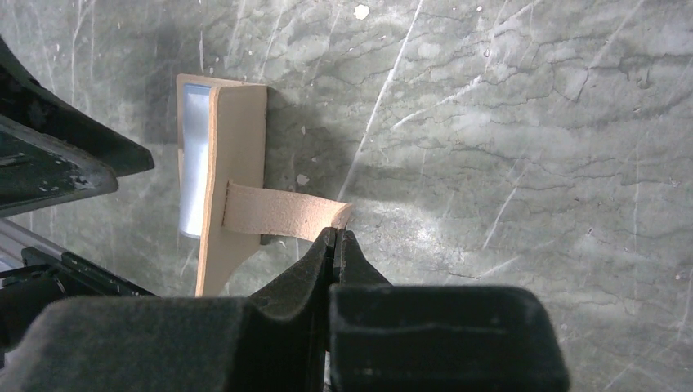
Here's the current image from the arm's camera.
### Of the two, the spot at pixel [65, 92] and the spot at pixel [330, 75], which is closest to the camera?
Options: the spot at pixel [330, 75] | the spot at pixel [65, 92]
the spot at pixel [330, 75]

### Of the two, the spot at pixel [266, 180] and the spot at pixel [66, 195], which is closest to the camera?
Options: the spot at pixel [66, 195] | the spot at pixel [266, 180]
the spot at pixel [66, 195]

### Measure the spot at pixel [266, 180] to the spot at pixel [436, 117], straight line.
Options: 0.058 meters | 0.224 meters | 0.114 meters
0.114 meters

### What distance separates the spot at pixel [453, 87] from the camera?
Options: 0.082 meters | 0.042 meters | 0.158 meters | 0.022 meters
0.158 meters

### how far is it the spot at pixel [330, 75] to the spot at pixel [66, 195]
Options: 0.288 meters | 0.144 meters
0.144 meters

### Give the depth of the spot at pixel [405, 20] relative to the camera.
Options: 1.310 meters | 0.653 meters | 0.162 meters | 0.325 meters
0.162 meters

### How far from the camera would you say the spot at pixel [436, 117] is?
Options: 0.164 meters | 0.044 meters | 0.022 meters | 0.085 meters
0.164 meters

